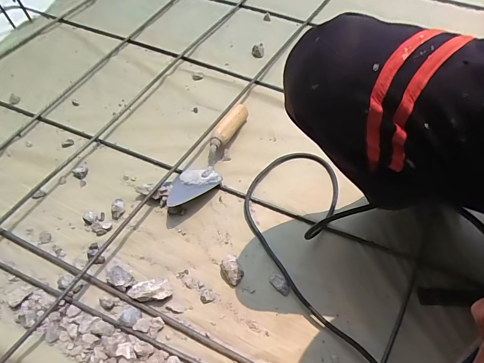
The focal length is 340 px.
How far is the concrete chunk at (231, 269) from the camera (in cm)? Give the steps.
Endpoints: (231, 255), (232, 287)
Physical size ≈ 4.9 cm
Size in the image = √((232 − 231)² + (287 − 255)²) = 32 px
Distance from the camera = focal length × physical size ÷ size in the image = 340 × 4.9 ÷ 32 = 52.1 cm
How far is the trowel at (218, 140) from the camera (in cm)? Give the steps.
Endpoints: (246, 107), (167, 208)
Physical size ≈ 23.6 cm
Size in the image = √((246 − 167)² + (208 − 107)²) = 128 px
Distance from the camera = focal length × physical size ÷ size in the image = 340 × 23.6 ÷ 128 = 62.7 cm
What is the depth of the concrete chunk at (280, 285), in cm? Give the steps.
Endpoints: (272, 275), (288, 295)
Physical size ≈ 3.9 cm
Size in the image = √((288 − 272)² + (295 − 275)²) = 26 px
Distance from the camera = focal length × physical size ÷ size in the image = 340 × 3.9 ÷ 26 = 51.0 cm
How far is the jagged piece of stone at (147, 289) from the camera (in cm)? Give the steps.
Endpoints: (126, 292), (171, 288)
Physical size ≈ 6.7 cm
Size in the image = √((171 − 126)² + (292 − 288)²) = 45 px
Distance from the camera = focal length × physical size ÷ size in the image = 340 × 6.7 ÷ 45 = 50.6 cm
